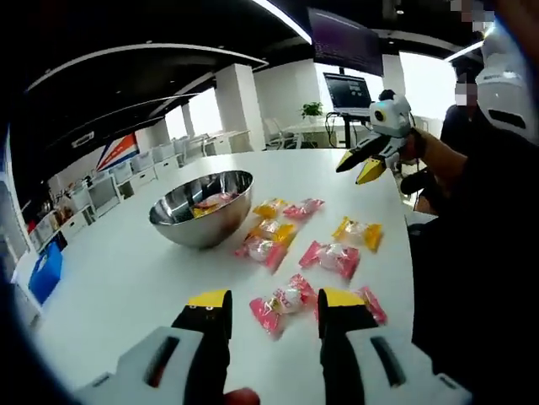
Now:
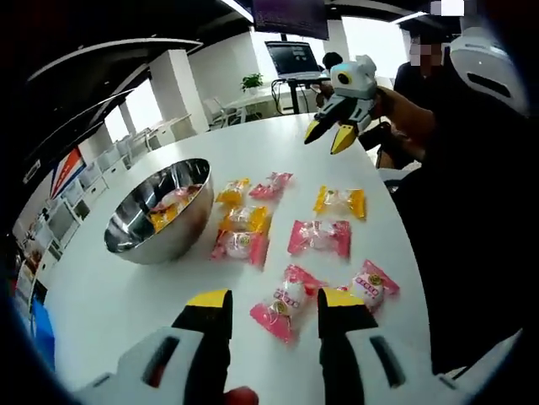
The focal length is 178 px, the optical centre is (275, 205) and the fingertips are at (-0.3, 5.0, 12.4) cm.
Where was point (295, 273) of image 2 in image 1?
[298, 282]
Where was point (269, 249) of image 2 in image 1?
[285, 259]
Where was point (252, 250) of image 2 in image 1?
[270, 255]
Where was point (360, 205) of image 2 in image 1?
[375, 238]
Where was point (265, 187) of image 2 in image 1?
[297, 208]
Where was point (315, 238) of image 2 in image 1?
[325, 257]
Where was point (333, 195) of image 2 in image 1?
[352, 225]
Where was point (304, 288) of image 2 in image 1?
[300, 294]
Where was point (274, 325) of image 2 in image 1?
[265, 318]
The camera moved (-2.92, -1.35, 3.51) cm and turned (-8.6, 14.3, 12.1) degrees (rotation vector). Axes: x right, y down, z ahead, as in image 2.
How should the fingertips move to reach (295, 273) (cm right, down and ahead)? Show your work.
Same point in image 1: (298, 282)
Lens distortion: small
With the camera's turn undone = (298, 282) rotated by (8.6, -14.3, -12.1) degrees = (266, 250)
Shift in x = 266 - 295 = -29 px
Pixels from centre = 266 - 275 = -9 px
Depth = (focal length · move right - pixels from centre · move ahead) / shift = (178 · (-2.92) - (-9) · 3.51) / (-29) = (-519.76 - (-31.59)) / (-29) = -488.17 / (-29) = 16.8 cm
Right of the camera ≈ 2.0 cm
Down from the camera ≈ 6.8 cm
From the fingertips = (right, down, depth) - fingertips = (2.0, 6.8, 16.8) - (-0.3, 5.0, 12.4) = (2.3, 1.8, 4.4) cm
Between the fingers? no
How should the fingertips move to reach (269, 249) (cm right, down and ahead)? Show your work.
Same point in image 1: (285, 259)
Lens distortion: small
With the camera's turn undone = (285, 259) rotated by (8.6, -14.3, -12.1) degrees = (249, 233)
Shift in x = 249 - 269 = -20 px
Pixels from centre = 249 - 275 = -26 px
Depth = (focal length · move right - pixels from centre · move ahead) / shift = (178 · (-2.92) - (-26) · 3.51) / (-20) = (-519.76 - (-91.26)) / (-20) = -428.5 / (-20) = 21.4 cm
Right of the camera = (x - centre x) · depth / focal length = (269 - 275) · 21.4 / 178 = -0.7 cm
Down from the camera = (y - centre y) · depth / focal length = (249 - 205) · 21.4 / 178 = 5.3 cm
From the fingertips = (right, down, depth) - fingertips = (-0.7, 5.3, 21.4) - (-0.3, 5.0, 12.4) = (-0.4, 0.3, 9.0) cm
Between the fingers? no
